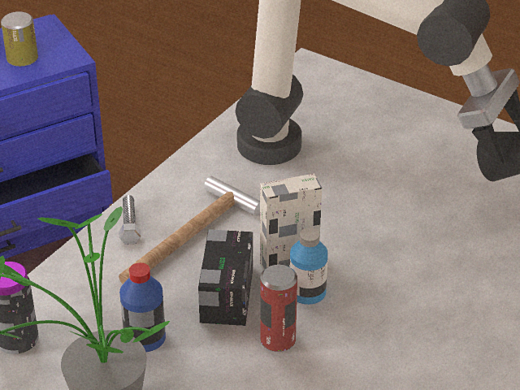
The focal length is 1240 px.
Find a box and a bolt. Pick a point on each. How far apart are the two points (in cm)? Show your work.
Box: at (287, 215), depth ~ 188.7 cm
Bolt: at (129, 225), depth ~ 200.7 cm
Difference across the image ~ 25.4 cm
Depth difference = 200.7 - 188.7 = 12.0 cm
Straight-line distance = sqrt(difference across the image**2 + depth difference**2) = sqrt(25.4**2 + 12.0**2) = 28.1 cm
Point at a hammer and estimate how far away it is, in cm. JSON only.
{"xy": [200, 221], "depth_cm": 202.7}
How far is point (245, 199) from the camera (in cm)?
206.9
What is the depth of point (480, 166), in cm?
200.8
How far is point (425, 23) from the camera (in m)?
1.875
